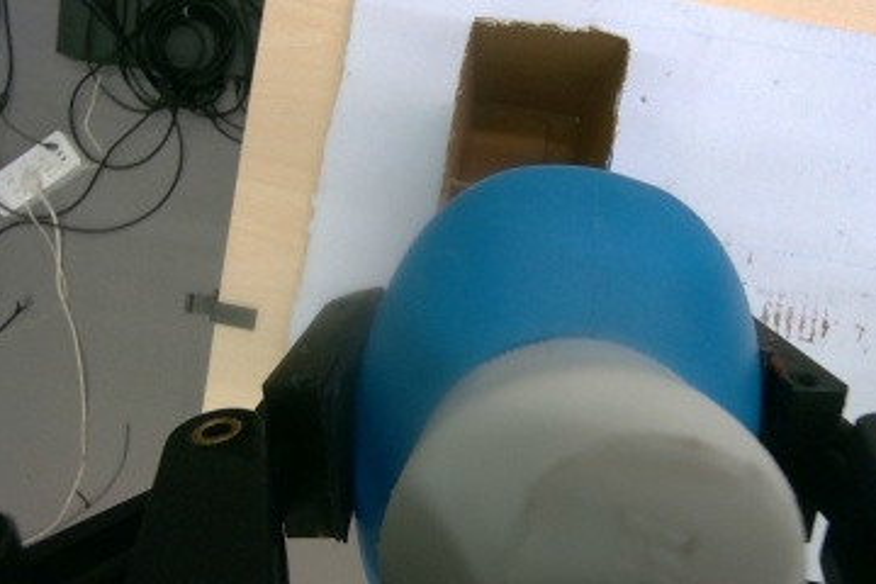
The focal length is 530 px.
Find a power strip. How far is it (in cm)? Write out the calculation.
Pixel: (32, 183)
Opposite edges: (22, 153), (47, 189)
Size in pixels = √((47 - 22)² + (189 - 153)²) = 44 px
Real size ≈ 9.6 cm
Distance = focal length · real size / size in pixels = 530 · 9.6 / 44 = 115.6 cm
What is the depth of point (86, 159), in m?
1.169
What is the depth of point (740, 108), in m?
0.477
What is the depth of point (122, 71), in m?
1.143
